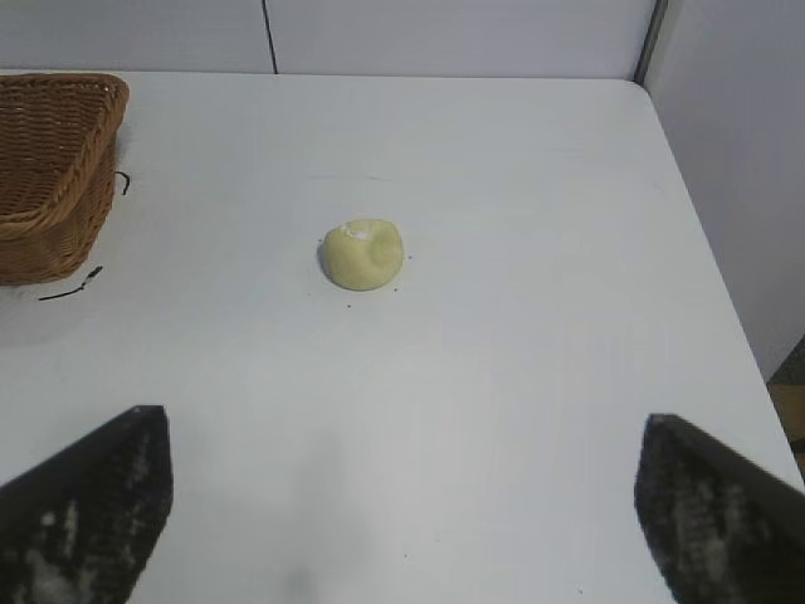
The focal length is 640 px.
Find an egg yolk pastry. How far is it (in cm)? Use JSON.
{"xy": [364, 254], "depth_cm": 45.4}
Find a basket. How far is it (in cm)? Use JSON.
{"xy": [57, 239], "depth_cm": 44.5}
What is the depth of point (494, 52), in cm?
65.4
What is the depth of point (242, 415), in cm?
39.9
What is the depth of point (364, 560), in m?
0.34
